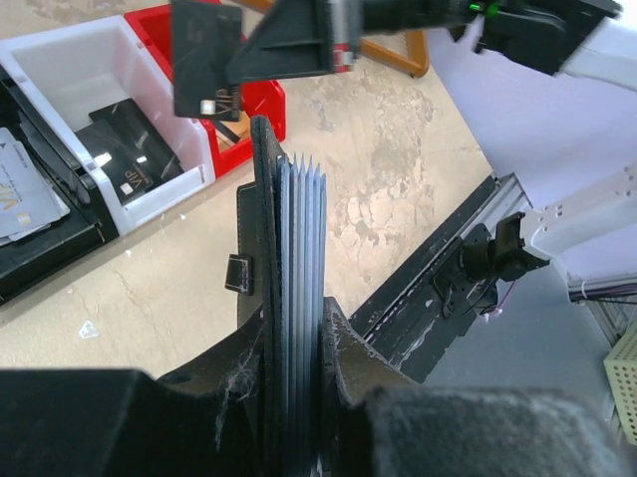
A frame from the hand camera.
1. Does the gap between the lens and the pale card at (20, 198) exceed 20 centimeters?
yes
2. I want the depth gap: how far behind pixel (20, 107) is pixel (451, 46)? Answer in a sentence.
The offset in depth of pixel (451, 46) relative to pixel (20, 107) is 46.9 centimeters.
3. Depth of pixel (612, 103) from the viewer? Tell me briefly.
The image puts pixel (612, 103) at a depth of 66.7 centimeters.
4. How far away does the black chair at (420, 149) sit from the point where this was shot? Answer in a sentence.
I'd need a view that shows the black chair, and this one doesn't.
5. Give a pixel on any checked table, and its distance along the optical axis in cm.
I can't find the checked table in this picture.
